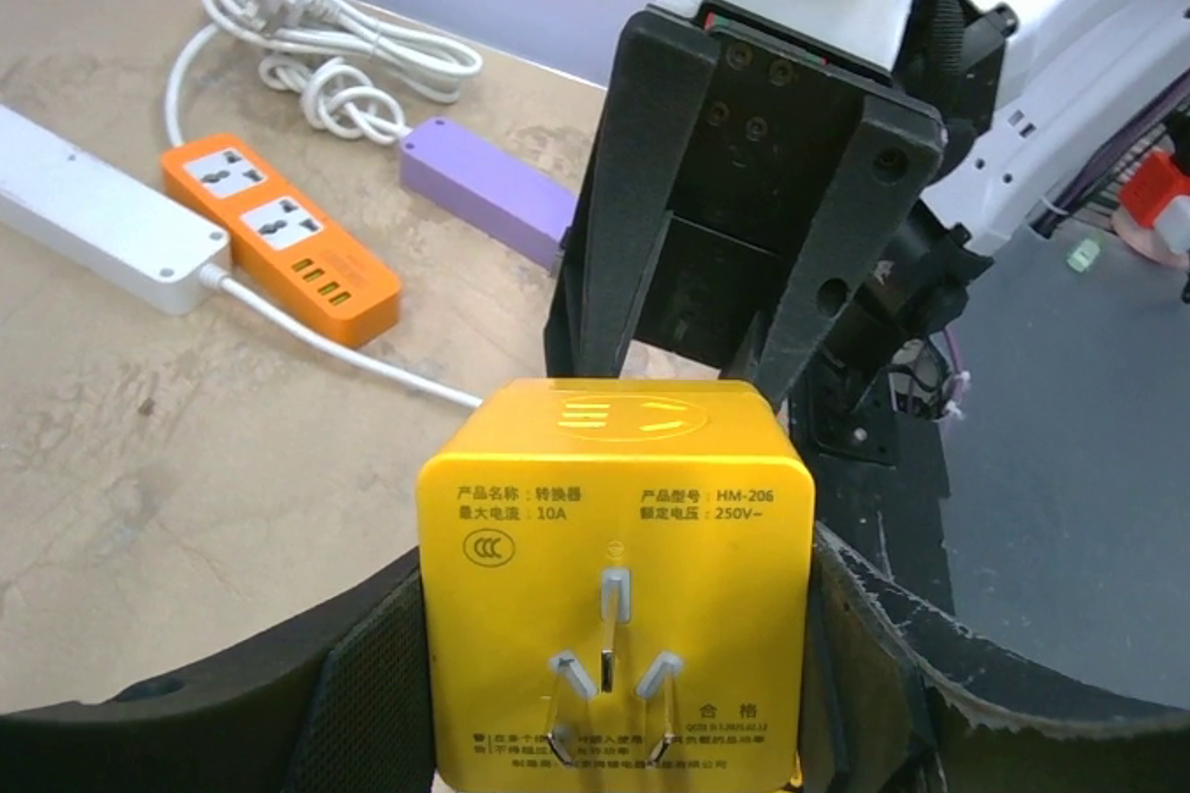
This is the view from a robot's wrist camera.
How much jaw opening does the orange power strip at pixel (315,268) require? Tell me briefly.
About 5.6 centimeters across.

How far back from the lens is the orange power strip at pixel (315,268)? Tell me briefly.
43.7 centimeters or so.

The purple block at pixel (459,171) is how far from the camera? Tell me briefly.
The camera is 51.8 centimeters from the purple block at pixel (459,171).

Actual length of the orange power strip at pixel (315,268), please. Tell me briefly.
16.4 centimeters, roughly.

